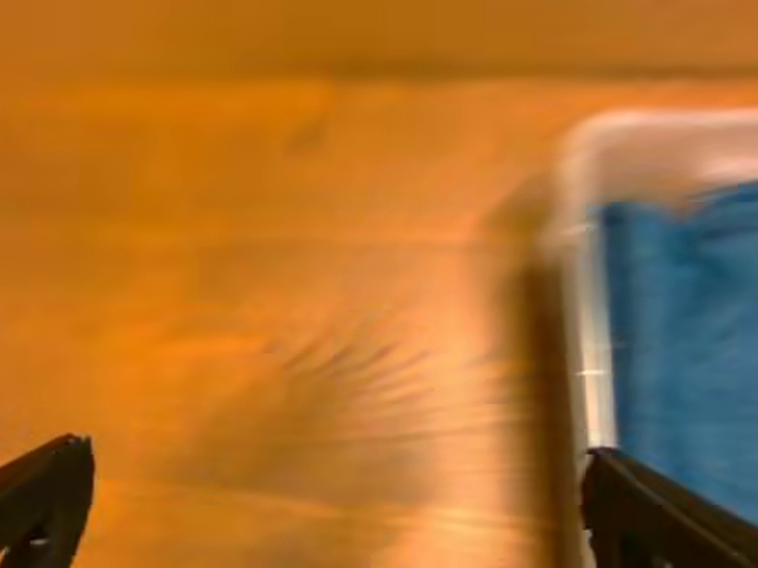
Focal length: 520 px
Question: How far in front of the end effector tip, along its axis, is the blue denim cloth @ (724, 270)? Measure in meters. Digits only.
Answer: 0.199

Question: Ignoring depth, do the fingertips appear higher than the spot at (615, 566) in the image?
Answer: yes

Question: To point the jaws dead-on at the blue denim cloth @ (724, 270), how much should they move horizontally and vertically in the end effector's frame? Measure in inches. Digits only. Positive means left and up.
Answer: -8.9, -2.0

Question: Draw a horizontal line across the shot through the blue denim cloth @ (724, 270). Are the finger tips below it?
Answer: yes

